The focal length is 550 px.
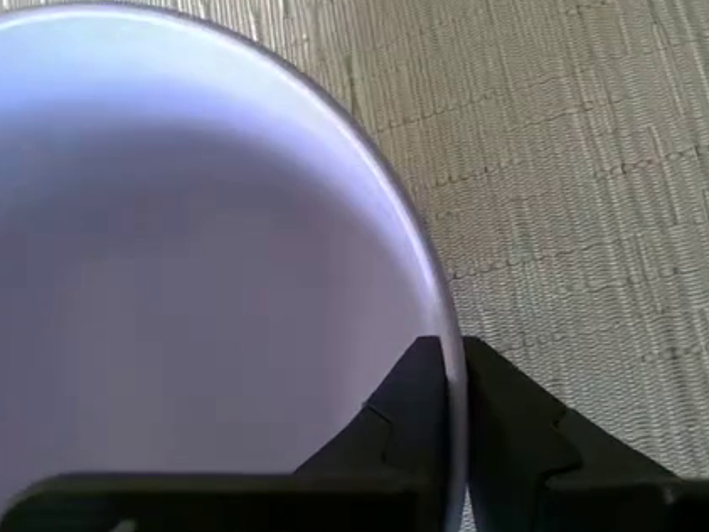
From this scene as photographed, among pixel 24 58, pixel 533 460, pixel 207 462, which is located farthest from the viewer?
pixel 207 462

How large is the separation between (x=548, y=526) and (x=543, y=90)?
0.415ft

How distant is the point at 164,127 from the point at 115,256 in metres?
0.04

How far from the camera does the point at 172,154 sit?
0.13 meters

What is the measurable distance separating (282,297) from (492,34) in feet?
0.33

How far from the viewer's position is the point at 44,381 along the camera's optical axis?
0.14 m

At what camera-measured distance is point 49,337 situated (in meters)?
0.14

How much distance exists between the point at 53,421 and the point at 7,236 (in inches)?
1.84

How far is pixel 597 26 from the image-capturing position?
148mm

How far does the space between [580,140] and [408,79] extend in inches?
2.15

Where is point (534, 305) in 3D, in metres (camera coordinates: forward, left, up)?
(0.138, -0.047, -0.010)

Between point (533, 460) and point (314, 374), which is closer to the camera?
point (533, 460)

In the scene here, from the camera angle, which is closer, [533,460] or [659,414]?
[533,460]

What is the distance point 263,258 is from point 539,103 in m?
0.09

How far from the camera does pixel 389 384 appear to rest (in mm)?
82

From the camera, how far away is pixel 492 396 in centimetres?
7.8

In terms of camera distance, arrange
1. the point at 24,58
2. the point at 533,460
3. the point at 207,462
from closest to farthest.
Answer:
the point at 533,460 < the point at 24,58 < the point at 207,462

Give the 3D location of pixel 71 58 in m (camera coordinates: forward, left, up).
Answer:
(0.115, 0.056, 0.042)

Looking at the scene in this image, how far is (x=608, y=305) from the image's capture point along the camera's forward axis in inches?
5.20

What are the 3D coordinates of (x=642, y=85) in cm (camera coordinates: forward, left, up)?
(14.0, -7.8, 4.9)

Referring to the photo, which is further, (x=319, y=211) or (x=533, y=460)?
(x=319, y=211)

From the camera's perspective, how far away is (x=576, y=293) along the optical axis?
0.443 feet

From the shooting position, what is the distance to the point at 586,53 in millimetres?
147
